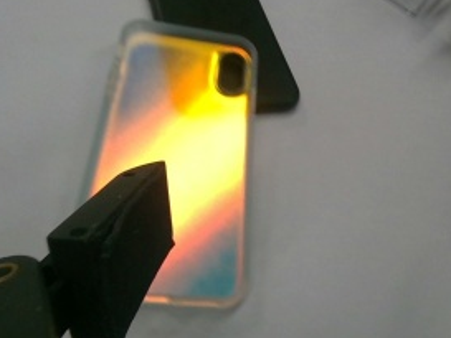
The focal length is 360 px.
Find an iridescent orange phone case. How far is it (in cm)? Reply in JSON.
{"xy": [180, 94], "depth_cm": 20.2}
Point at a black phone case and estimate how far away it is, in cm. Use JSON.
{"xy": [212, 4], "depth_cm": 24.2}
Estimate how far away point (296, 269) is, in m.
0.173
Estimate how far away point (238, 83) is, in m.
0.213
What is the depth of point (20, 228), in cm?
14.8
